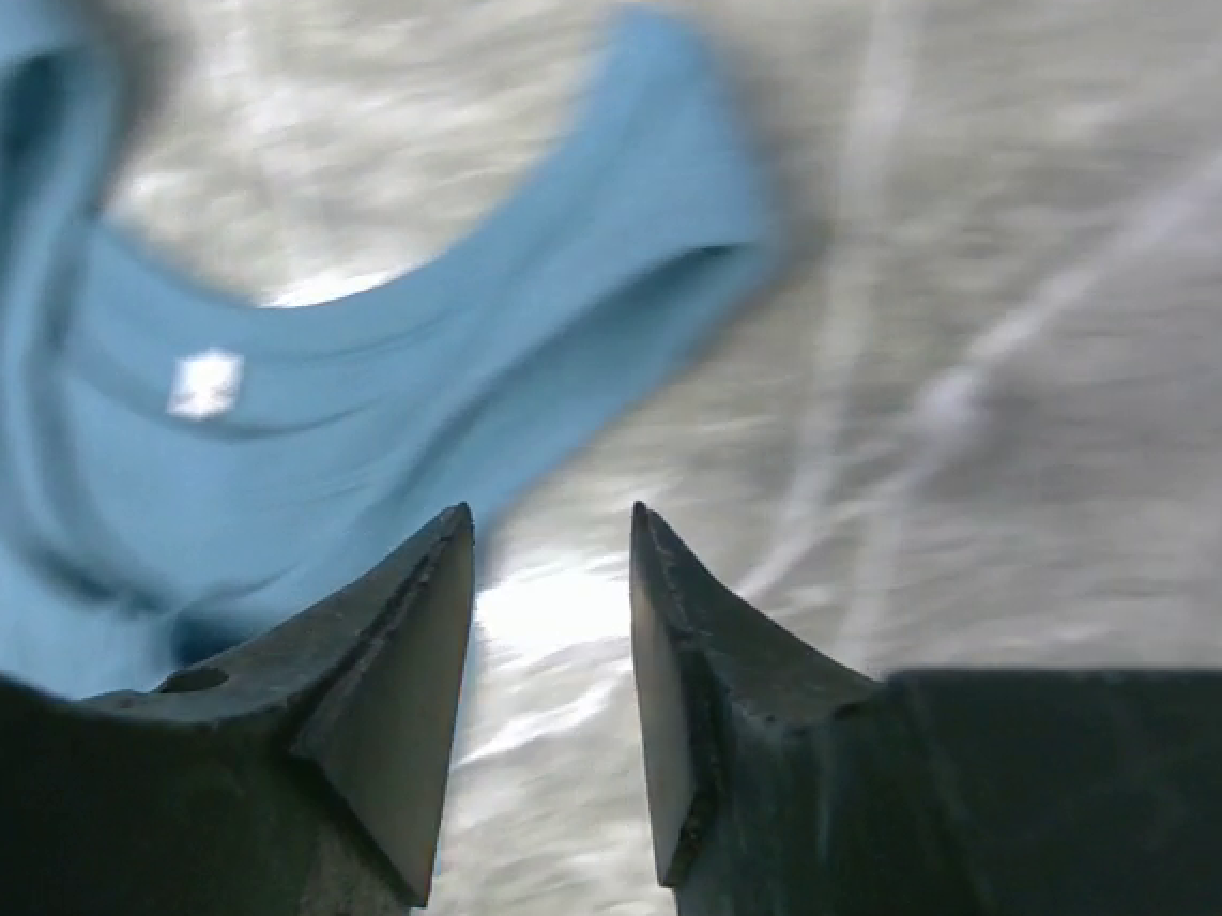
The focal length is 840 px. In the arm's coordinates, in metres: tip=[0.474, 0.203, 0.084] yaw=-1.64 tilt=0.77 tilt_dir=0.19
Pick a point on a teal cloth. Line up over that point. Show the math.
Teal cloth: pixel (116, 538)
Going straight down, the gripper lands at: (625, 464)
Offset right in the picture ~ -0.152 m
Offset up in the picture ~ -0.029 m
Picture right, in the arm's axes = (cos(yaw), sin(yaw)) = (cos(-1.64), sin(-1.64)) = (-0.069, -0.998)
Picture up, in the arm's axes = (-sin(yaw), cos(yaw)) = (0.998, -0.069)
Move = offset right * picture right + offset up * picture up = -0.152 * (-0.069, -0.998) + (-0.029) * (0.998, -0.069) = (-0.018, 0.154) m
Target = tip + move = (0.474, 0.203) + (-0.018, 0.154) = (0.456, 0.357) m
Distance to move = sqrt((-0.018)**2 + 0.154**2) = 0.155 m
Already lined up (within 0.02 m)? 0.155 >= 0.02, so no
